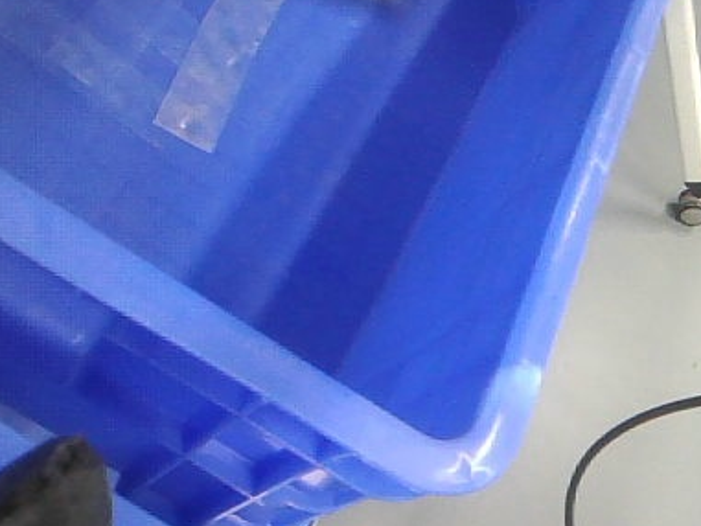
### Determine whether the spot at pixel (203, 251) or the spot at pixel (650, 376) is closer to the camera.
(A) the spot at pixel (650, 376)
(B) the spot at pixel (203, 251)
B

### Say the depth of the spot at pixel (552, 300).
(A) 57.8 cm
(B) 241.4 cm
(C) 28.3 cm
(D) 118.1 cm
C

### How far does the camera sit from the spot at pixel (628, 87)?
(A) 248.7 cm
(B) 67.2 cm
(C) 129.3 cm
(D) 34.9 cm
D

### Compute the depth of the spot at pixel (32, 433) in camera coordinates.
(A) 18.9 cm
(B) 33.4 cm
B

